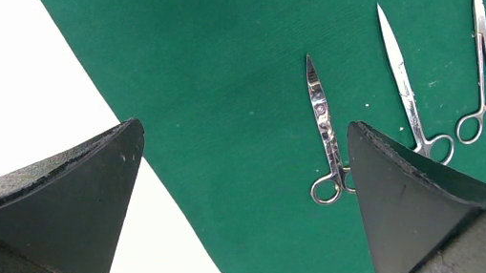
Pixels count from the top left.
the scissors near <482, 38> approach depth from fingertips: 13.1 cm.
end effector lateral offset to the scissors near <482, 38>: 17.6 cm to the right.
